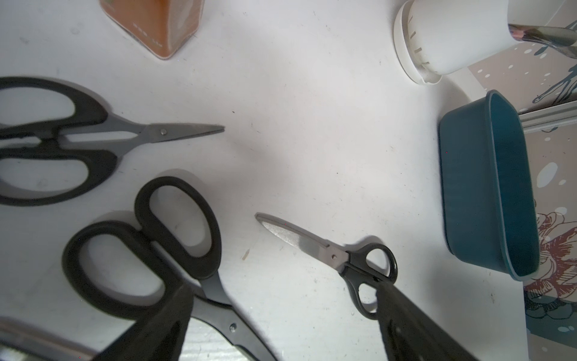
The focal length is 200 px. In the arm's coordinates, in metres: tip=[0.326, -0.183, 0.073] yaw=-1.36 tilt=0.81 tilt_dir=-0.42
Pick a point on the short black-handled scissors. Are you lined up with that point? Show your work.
Short black-handled scissors: pixel (347, 261)
Going straight down, the gripper lands at: (240, 263)
Offset right in the picture ≈ 0.103 m
Offset up in the picture ≈ -0.010 m
Picture right, in the arm's axes = (cos(yaw), sin(yaw)) = (cos(-1.36), sin(-1.36)) = (0.209, -0.978)
Picture up, in the arm's axes = (-sin(yaw), cos(yaw)) = (0.978, 0.209)
Move = offset right · picture right + offset up · picture up = 0.103 · (0.209, -0.978) + (-0.010) · (0.978, 0.209) = (0.012, -0.103) m
Target = tip + move = (0.326, -0.183) + (0.012, -0.103) = (0.338, -0.286) m
Distance to move = √(0.012² + (-0.103)²) = 0.104 m
Lined up (within 0.02 m)? 0.104 ≥ 0.02, so no
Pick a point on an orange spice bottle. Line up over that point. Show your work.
Orange spice bottle: pixel (161, 23)
Going straight down, the gripper lands at: (240, 263)
Offset right in the picture ≈ -0.059 m
Offset up in the picture ≈ 0.129 m
Picture right, in the arm's axes = (cos(yaw), sin(yaw)) = (cos(-1.36), sin(-1.36)) = (0.209, -0.978)
Picture up, in the arm's axes = (-sin(yaw), cos(yaw)) = (0.978, 0.209)
Move = offset right · picture right + offset up · picture up = -0.059 · (0.209, -0.978) + 0.129 · (0.978, 0.209) = (0.114, 0.085) m
Target = tip + move = (0.326, -0.183) + (0.114, 0.085) = (0.440, -0.098) m
Distance to move = √(0.114² + 0.085²) = 0.142 m
Lined up to begin with (within 0.02 m)? 0.142 ≥ 0.02, so no
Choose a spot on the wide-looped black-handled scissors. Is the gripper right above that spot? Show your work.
Wide-looped black-handled scissors: pixel (213, 310)
Going straight down, the gripper lands at: (240, 263)
Offset right in the picture ≈ -0.018 m
Offset up in the picture ≈ -0.024 m
Picture right, in the arm's axes = (cos(yaw), sin(yaw)) = (cos(-1.36), sin(-1.36)) = (0.209, -0.978)
Picture up, in the arm's axes = (-sin(yaw), cos(yaw)) = (0.978, 0.209)
Move = offset right · picture right + offset up · picture up = -0.018 · (0.209, -0.978) + (-0.024) · (0.978, 0.209) = (-0.027, 0.013) m
Target = tip + move = (0.326, -0.183) + (-0.027, 0.013) = (0.299, -0.170) m
Distance to move = √((-0.027)² + 0.013²) = 0.030 m
Lined up (within 0.02 m)? 0.030 ≥ 0.02, so no
